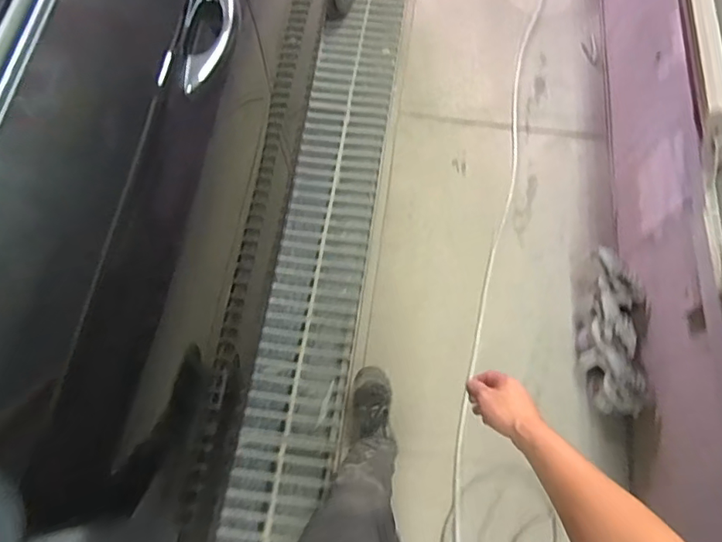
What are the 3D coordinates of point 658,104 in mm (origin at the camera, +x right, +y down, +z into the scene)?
(876, -490, 1484)

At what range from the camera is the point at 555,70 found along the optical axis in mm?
1830

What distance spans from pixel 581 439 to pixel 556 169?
0.84 metres

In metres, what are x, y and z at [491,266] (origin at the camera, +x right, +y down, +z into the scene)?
(0.396, -0.013, 1.542)

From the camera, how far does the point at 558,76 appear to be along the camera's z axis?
182.8cm

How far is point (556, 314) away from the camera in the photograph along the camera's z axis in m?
1.48

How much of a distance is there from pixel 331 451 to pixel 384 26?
1.52m

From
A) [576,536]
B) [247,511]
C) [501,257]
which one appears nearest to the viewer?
[576,536]

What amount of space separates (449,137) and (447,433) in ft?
3.08

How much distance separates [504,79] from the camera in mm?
1843

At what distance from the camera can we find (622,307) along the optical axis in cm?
135.3

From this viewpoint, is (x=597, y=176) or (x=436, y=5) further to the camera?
(x=436, y=5)

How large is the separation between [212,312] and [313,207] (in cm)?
55.9

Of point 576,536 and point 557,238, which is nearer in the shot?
point 576,536

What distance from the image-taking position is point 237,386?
106.2 centimetres

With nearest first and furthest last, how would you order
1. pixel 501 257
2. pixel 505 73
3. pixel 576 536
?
pixel 576 536 → pixel 501 257 → pixel 505 73

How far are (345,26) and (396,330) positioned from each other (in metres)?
1.18

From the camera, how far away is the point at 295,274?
1.64 metres

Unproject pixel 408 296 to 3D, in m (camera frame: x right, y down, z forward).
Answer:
(0.139, 0.075, 1.482)

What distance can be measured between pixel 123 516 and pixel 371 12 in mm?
1856

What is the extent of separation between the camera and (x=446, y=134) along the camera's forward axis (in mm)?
1705

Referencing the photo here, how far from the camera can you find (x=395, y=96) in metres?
1.83

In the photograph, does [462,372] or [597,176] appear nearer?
[462,372]
